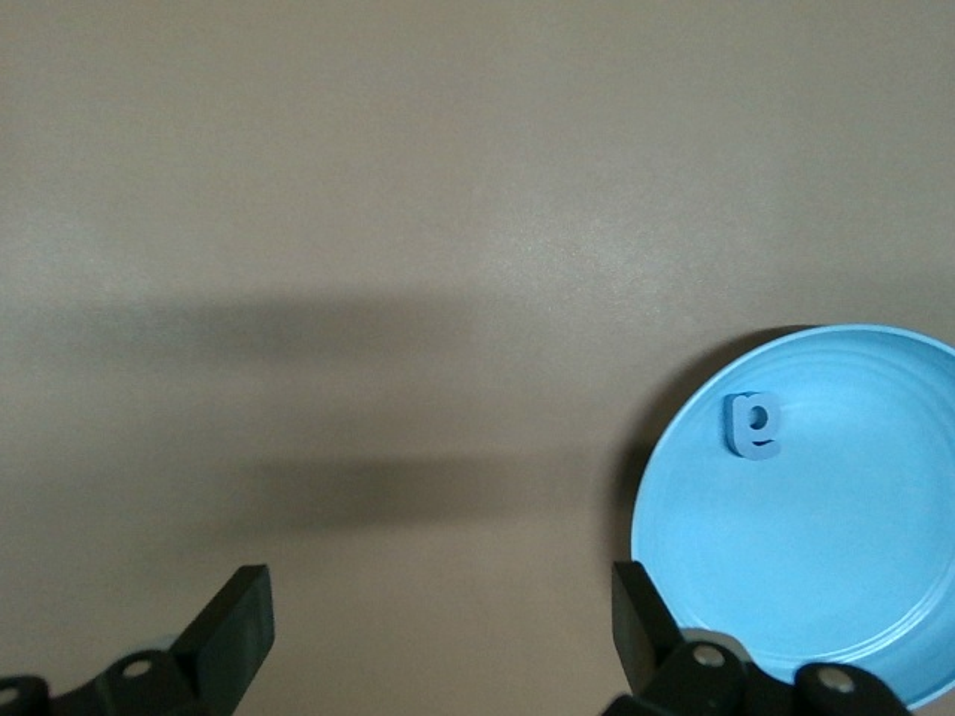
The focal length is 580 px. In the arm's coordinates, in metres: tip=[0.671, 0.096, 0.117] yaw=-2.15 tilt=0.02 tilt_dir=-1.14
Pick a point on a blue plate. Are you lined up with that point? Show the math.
Blue plate: at (794, 515)
Going straight down, the gripper lands at: (453, 457)
Error right in the picture ≈ 0.170 m
Error up in the picture ≈ -0.032 m
Picture right, in the arm's axes = (cos(yaw), sin(yaw)) = (cos(-2.15), sin(-2.15)) = (-0.547, -0.837)
Picture up, in the arm's axes = (-sin(yaw), cos(yaw)) = (0.837, -0.547)
Move = error right × picture right + error up × picture up = 0.170 × (-0.547, -0.837) + (-0.032) × (0.837, -0.547) = (-0.120, -0.125) m
New position = tip + move = (0.671, 0.096) + (-0.120, -0.125) = (0.551, -0.029) m
Distance to move = √((-0.120)² + (-0.125)²) = 0.173 m
Lined up (within 0.02 m)? 0.173 ≥ 0.02, so no
